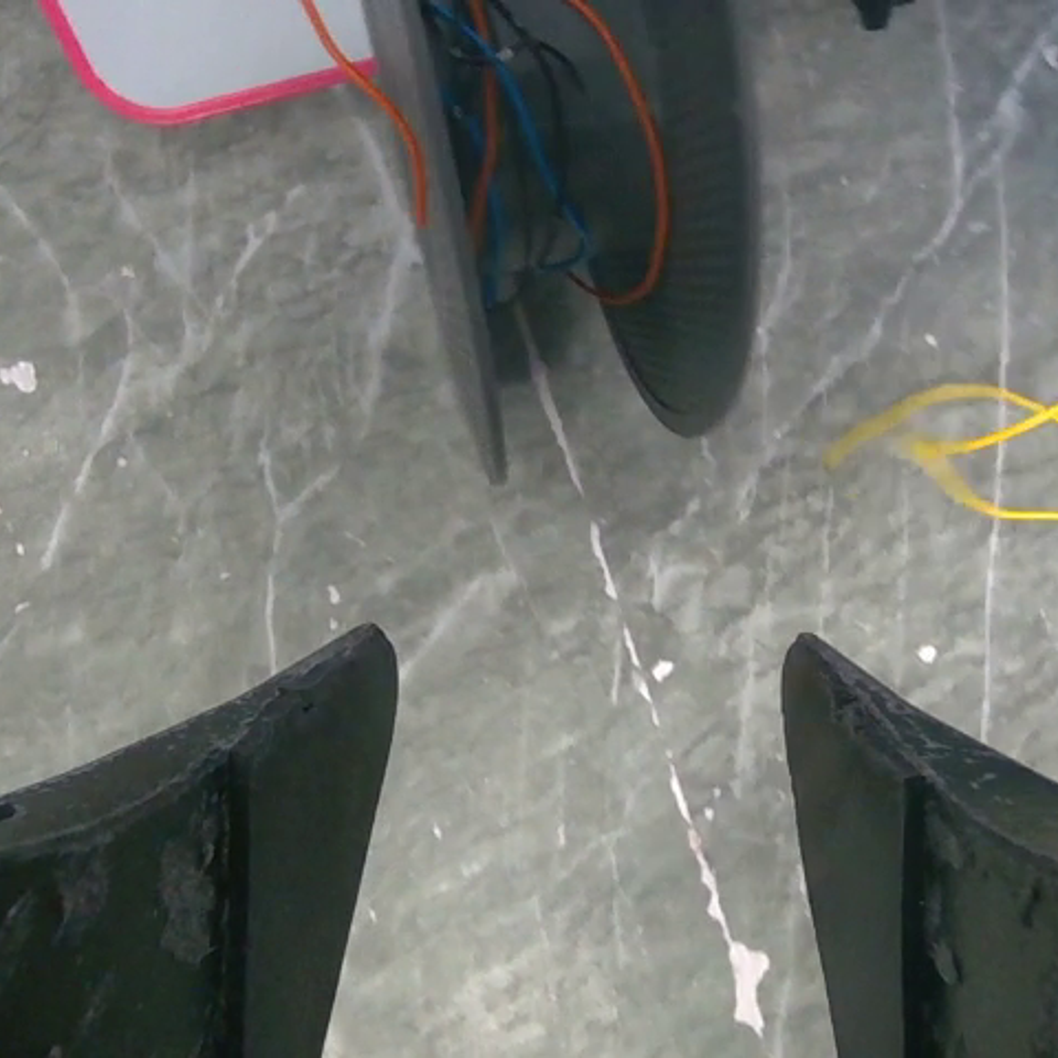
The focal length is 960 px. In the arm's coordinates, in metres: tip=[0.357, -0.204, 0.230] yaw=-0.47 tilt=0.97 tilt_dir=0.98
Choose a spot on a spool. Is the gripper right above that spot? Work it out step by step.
Spool: pixel (686, 245)
Going straight down, the gripper lands at: (508, 621)
Error right in the picture ≈ 0.037 m
Error up in the picture ≈ 0.100 m
Picture right, in the arm's axes = (cos(yaw), sin(yaw)) = (cos(-0.47), sin(-0.47)) = (0.892, -0.453)
Picture up, in the arm's axes = (-sin(yaw), cos(yaw)) = (0.453, 0.892)
Move = error right * picture right + error up * picture up = 0.037 * (0.892, -0.453) + 0.100 * (0.453, 0.892) = (0.078, 0.072) m
Target = tip + move = (0.357, -0.204) + (0.078, 0.072) = (0.435, -0.132) m
Length of the move = sqrt(0.078^2 + 0.072^2) = 0.106 m
Lined up (within 0.02 m)? 0.106 >= 0.02, so no
